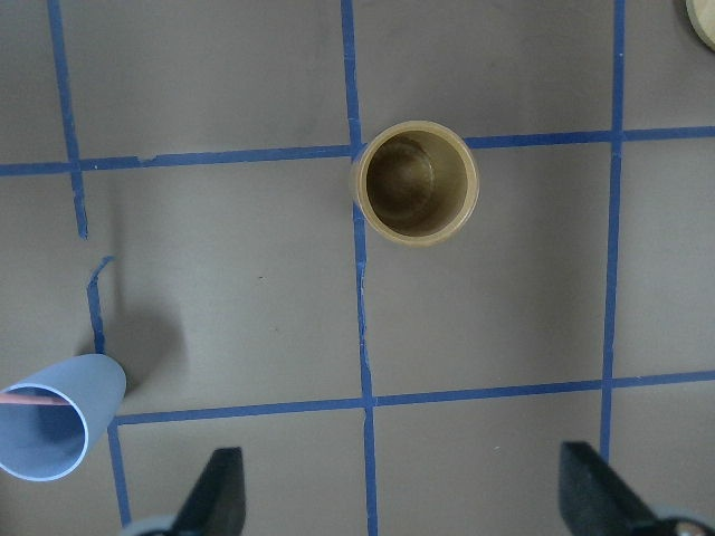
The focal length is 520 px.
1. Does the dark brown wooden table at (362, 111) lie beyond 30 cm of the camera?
I can't find the dark brown wooden table in this picture.
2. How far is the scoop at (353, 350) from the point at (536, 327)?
No scoop in view, so I can't say.
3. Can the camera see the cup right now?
Yes
